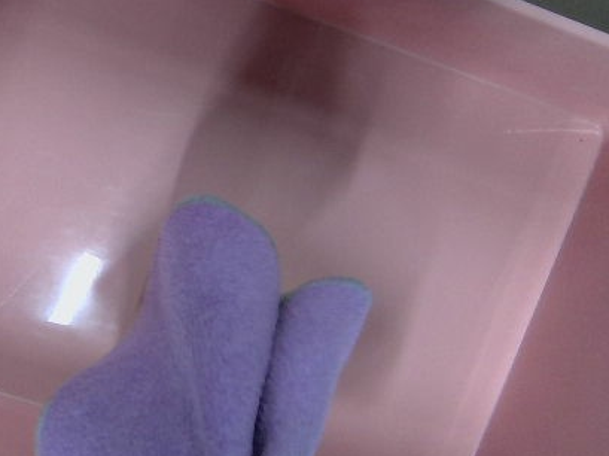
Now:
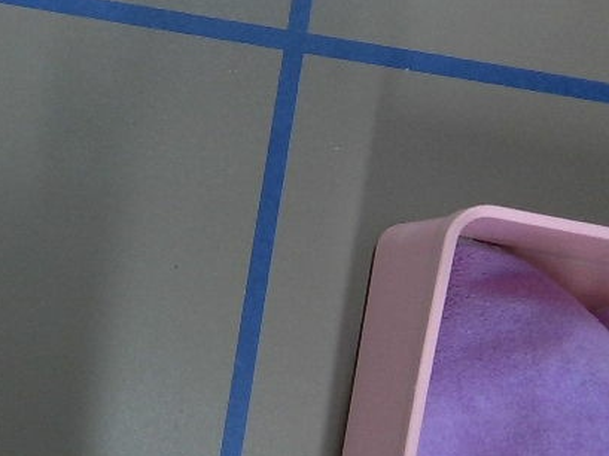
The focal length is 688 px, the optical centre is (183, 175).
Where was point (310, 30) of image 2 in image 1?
out of view
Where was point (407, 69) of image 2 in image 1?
out of view
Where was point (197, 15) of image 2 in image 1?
out of view
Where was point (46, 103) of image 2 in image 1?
out of view
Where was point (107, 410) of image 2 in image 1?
out of view
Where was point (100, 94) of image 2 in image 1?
out of view
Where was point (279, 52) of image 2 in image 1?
out of view
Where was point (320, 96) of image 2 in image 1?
out of view
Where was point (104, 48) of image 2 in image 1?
out of view
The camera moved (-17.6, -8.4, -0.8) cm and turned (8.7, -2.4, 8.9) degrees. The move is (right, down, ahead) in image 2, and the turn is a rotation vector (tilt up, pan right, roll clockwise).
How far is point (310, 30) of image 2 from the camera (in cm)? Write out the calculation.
In image 1: out of view, so can't triangulate
Estimated depth ≈ 34.4 cm
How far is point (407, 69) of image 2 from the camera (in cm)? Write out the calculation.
In image 1: out of view, so can't triangulate
Estimated depth ≈ 34.4 cm
